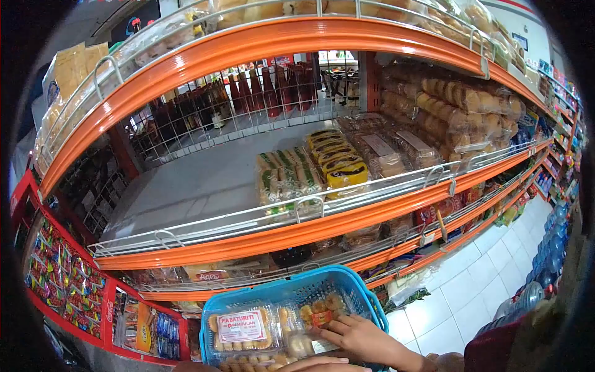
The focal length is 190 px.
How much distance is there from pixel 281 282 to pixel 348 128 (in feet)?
1.247

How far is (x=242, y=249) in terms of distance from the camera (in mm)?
274

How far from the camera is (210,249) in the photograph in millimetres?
267

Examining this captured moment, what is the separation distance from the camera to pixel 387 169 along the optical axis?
289 millimetres

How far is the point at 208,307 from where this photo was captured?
0.355 metres

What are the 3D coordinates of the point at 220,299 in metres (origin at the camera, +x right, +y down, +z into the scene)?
(-0.196, 0.257, 0.371)

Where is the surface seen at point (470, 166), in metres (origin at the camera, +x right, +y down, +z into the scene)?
(0.375, -0.055, 0.298)

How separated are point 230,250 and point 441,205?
52.3 cm

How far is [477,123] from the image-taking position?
24.1 centimetres

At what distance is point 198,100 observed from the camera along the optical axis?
23.04 inches

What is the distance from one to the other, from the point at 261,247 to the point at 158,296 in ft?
1.530

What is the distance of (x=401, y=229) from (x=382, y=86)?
0.408 m

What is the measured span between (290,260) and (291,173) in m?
0.217

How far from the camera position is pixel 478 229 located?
828 mm

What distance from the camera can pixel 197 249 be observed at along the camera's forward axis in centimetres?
26.3

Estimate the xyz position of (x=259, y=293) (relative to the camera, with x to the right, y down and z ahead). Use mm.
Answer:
(-100, 237, 390)

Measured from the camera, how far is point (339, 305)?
39.4 cm
